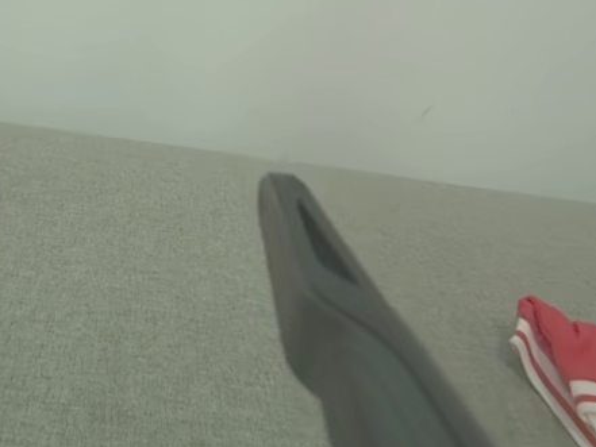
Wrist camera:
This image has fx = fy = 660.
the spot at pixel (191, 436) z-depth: 23.7 centimeters
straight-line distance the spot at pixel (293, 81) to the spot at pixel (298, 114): 3.3 centimeters
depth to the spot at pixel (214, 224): 35.8 centimeters
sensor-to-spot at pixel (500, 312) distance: 35.9 centimeters
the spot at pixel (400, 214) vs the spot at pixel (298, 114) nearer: the spot at pixel (400, 214)
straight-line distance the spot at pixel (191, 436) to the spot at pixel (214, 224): 14.3 centimeters
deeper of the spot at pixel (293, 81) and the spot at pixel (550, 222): the spot at pixel (293, 81)
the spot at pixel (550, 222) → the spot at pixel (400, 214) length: 11.7 centimeters
